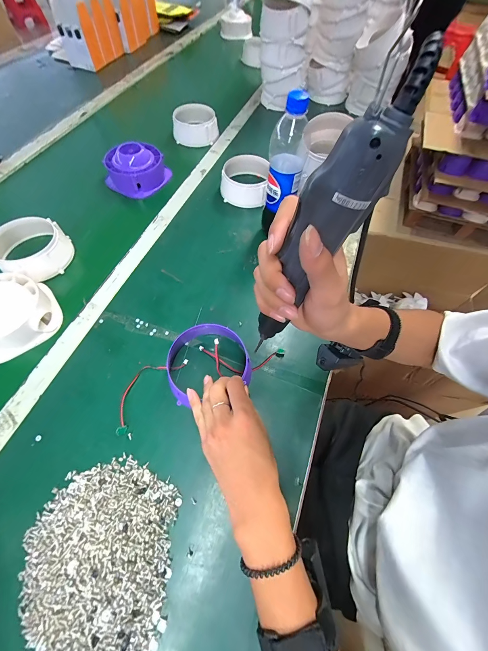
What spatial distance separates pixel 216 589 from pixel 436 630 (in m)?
0.212

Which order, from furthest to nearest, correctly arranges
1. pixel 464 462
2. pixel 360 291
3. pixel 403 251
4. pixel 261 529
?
1. pixel 360 291
2. pixel 403 251
3. pixel 464 462
4. pixel 261 529

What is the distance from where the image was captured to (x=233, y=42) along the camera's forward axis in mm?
1285

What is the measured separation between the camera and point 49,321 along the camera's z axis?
1.436 feet

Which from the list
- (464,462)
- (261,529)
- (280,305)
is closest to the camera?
(280,305)

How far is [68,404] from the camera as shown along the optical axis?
14.91 inches

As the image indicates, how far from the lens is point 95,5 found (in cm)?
81.4

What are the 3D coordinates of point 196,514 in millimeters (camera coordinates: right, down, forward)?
(-60, 235, 323)

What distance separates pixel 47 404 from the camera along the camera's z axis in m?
0.378

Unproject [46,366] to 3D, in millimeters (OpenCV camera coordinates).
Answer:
(-307, 64, 403)

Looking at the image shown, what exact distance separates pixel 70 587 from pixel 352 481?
399 millimetres

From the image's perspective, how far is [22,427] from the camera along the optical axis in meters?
0.363

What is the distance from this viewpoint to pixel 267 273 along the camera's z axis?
21.0 cm

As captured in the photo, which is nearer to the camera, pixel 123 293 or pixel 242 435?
pixel 242 435

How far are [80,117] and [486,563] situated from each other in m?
1.213

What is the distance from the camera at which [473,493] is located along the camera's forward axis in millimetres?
264

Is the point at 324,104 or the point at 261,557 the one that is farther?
the point at 324,104

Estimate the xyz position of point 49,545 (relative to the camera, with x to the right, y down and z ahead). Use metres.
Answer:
(-0.224, 0.254, 0.298)

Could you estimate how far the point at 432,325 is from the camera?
0.349 m

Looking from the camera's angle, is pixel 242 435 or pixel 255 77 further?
pixel 255 77

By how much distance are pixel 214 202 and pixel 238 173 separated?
112 mm

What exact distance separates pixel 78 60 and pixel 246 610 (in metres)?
1.440

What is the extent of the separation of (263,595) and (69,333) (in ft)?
1.419
